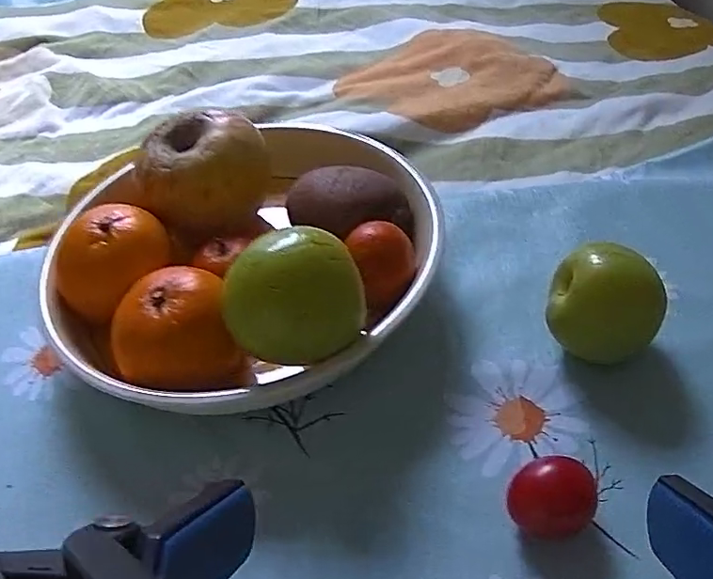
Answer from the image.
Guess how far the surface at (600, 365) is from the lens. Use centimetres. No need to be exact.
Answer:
Roughly 29 centimeters from the viewpoint.
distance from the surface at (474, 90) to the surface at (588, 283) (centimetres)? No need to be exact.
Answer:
~59 centimeters
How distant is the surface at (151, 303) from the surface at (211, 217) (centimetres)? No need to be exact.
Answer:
My estimate is 7 centimeters.
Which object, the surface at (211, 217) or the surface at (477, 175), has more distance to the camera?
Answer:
The surface at (477, 175) is further.
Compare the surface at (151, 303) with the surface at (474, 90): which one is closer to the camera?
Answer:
the surface at (151, 303)
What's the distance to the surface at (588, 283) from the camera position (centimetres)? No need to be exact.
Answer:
Approximately 28 centimeters.
